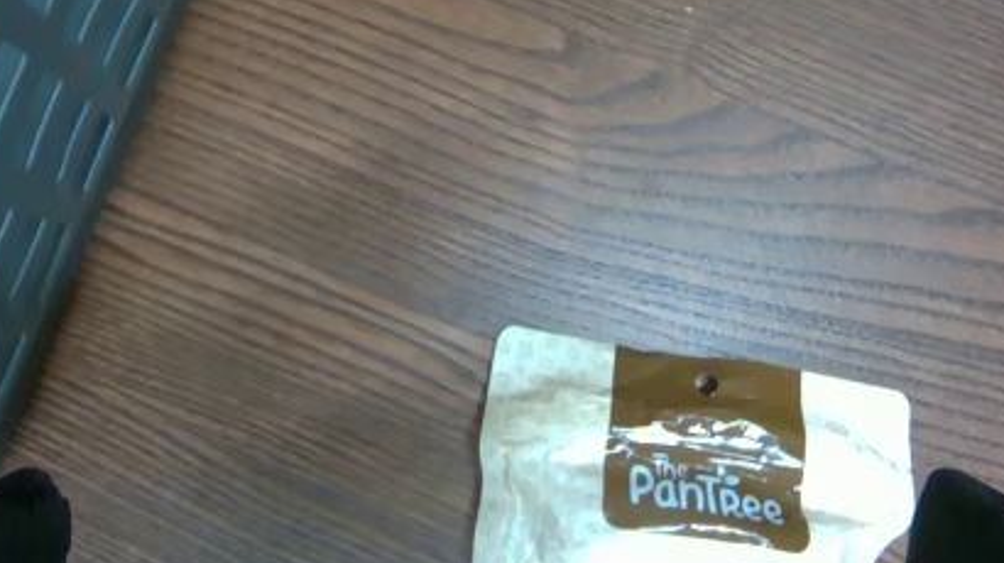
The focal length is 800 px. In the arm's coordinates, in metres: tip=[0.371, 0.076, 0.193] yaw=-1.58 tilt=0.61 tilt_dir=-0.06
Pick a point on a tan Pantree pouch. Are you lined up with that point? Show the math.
Tan Pantree pouch: at (699, 503)
Going straight down, the gripper lands at: (448, 406)
Error right in the picture: about 0.087 m
Error up in the picture: about -0.031 m
Picture right, in the arm's axes = (cos(yaw), sin(yaw)) = (cos(-1.58), sin(-1.58)) = (-0.009, -1.000)
Picture up, in the arm's axes = (-sin(yaw), cos(yaw)) = (1.000, -0.009)
Move = error right * picture right + error up * picture up = 0.087 * (-0.009, -1.000) + (-0.031) * (1.000, -0.009) = (-0.032, -0.087) m
New position = tip + move = (0.371, 0.076) + (-0.032, -0.087) = (0.339, -0.011) m
Length of the move = sqrt((-0.032)^2 + (-0.087)^2) = 0.093 m
Lined up (within 0.02 m)? 0.093 >= 0.02, so no
